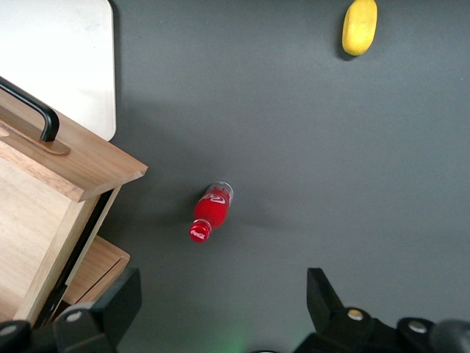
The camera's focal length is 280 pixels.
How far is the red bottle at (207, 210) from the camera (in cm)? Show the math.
Actual span ≈ 4.8 cm
Edges: (197, 205), (224, 218)
Span in the image = √((224 − 197)² + (218 − 205)²) = 30 px
Distance = focal length × actual span / span in the image = 280 × 4.8 / 30 = 44.8 cm
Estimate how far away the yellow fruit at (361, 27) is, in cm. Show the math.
Actual span ≈ 4.8 cm
Edges: (343, 24), (374, 29)
Span in the image = √((374 − 343)² + (29 − 24)²) = 31 px
Distance = focal length × actual span / span in the image = 280 × 4.8 / 31 = 43.4 cm
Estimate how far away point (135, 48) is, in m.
0.521
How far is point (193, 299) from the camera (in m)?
0.639
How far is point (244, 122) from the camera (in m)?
0.536
